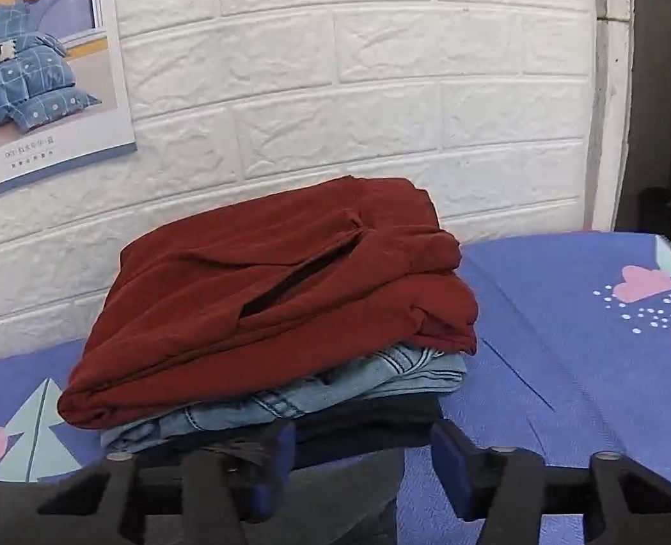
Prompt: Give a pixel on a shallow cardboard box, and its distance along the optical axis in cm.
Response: I don't see any shallow cardboard box in this image.

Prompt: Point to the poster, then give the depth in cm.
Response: x=18, y=54, 31 cm

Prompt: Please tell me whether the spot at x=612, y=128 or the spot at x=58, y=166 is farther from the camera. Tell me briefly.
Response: The spot at x=612, y=128, I'd say.

